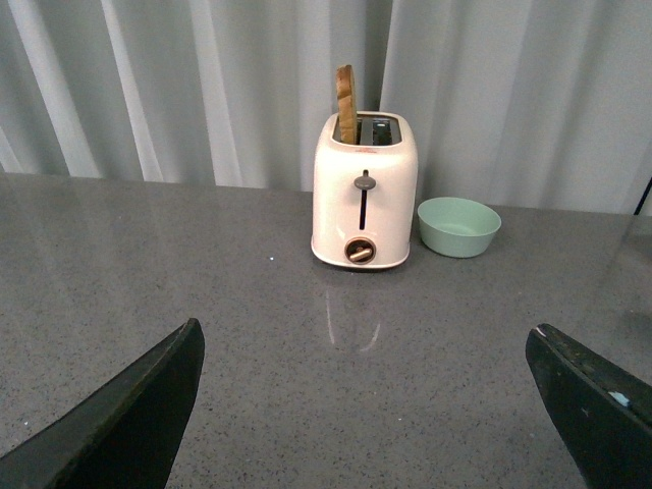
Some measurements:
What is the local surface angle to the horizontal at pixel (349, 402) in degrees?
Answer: 0 deg
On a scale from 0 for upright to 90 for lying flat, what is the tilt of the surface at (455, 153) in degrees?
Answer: 4 deg
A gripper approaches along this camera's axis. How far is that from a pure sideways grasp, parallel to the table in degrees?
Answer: 31 deg
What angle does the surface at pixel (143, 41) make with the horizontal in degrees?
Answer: 88 deg
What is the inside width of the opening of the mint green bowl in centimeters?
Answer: 12 cm
